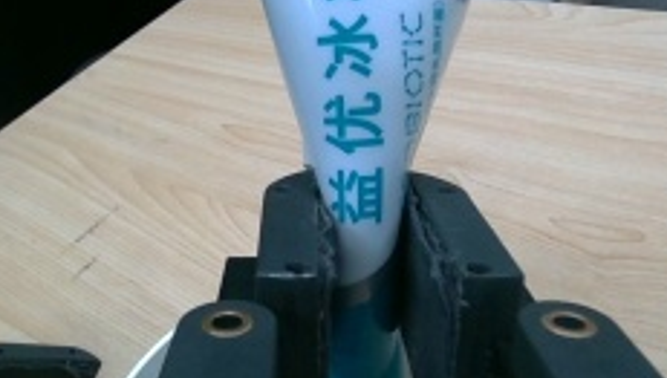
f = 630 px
Guess how far the point at (70, 73) is from the lens. (Unit: inches) Spell it out.
sixty-two inches

How far from the camera would you say the point at (44, 212) is (inches)? Spell it out.
fourteen inches

Tell me the distance from the viewpoint to the point at (18, 295). (Unit: inches) Spell it out.
twelve inches

Find the distance between the point at (521, 33) and the camera. (Unit: inches) Spell it out.
fifteen inches

